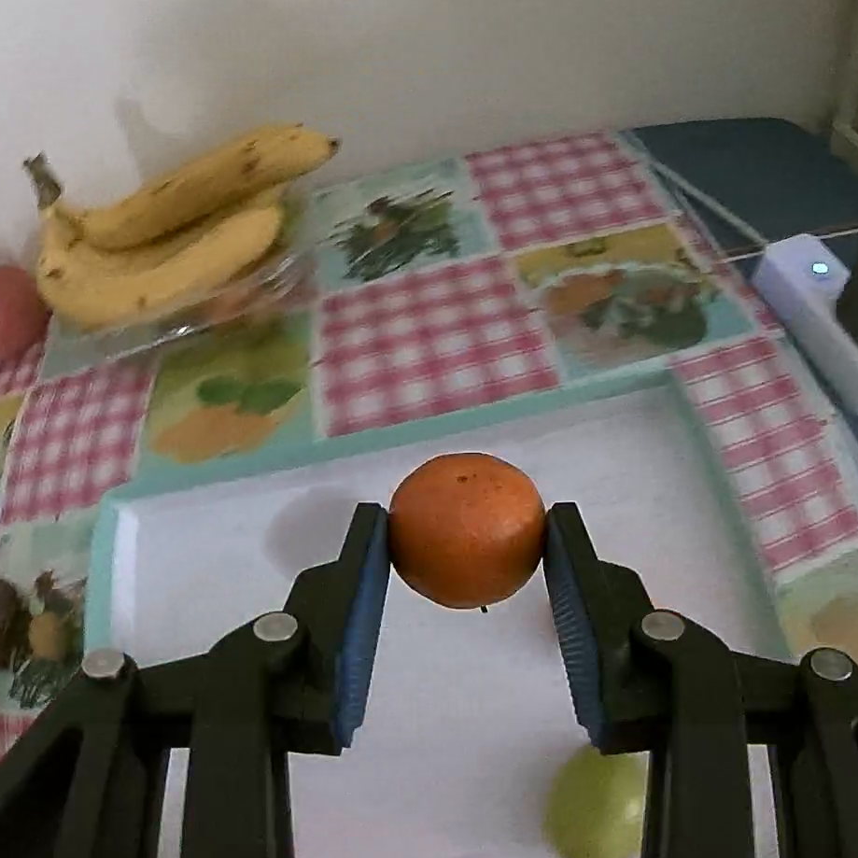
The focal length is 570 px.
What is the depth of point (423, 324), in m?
0.326
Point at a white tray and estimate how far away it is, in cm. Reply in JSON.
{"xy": [418, 833], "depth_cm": 17.1}
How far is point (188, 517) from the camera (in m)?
0.263
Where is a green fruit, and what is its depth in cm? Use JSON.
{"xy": [595, 808], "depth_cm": 14.7}
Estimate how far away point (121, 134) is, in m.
0.361
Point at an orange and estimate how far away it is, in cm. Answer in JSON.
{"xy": [465, 516], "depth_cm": 11.2}
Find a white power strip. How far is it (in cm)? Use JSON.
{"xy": [797, 276], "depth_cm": 28.6}
